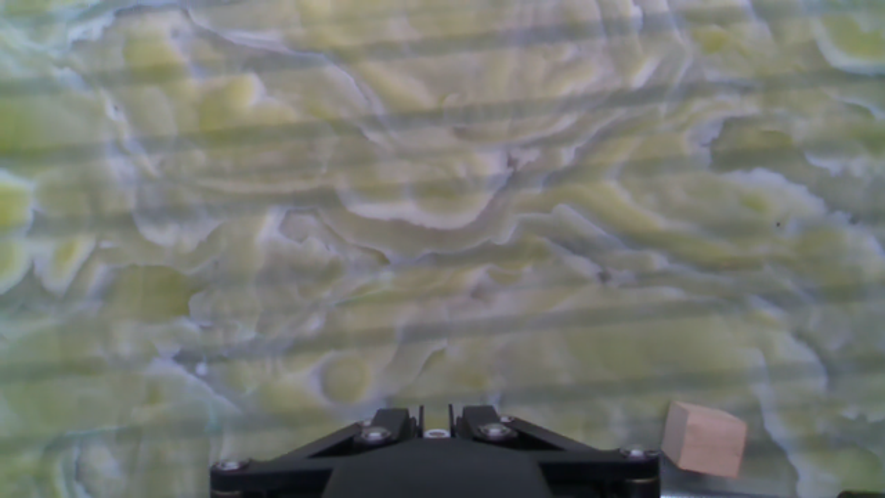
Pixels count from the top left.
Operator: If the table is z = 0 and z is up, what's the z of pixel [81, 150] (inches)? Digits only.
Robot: 0.0
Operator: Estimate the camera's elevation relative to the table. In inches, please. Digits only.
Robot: 13.6
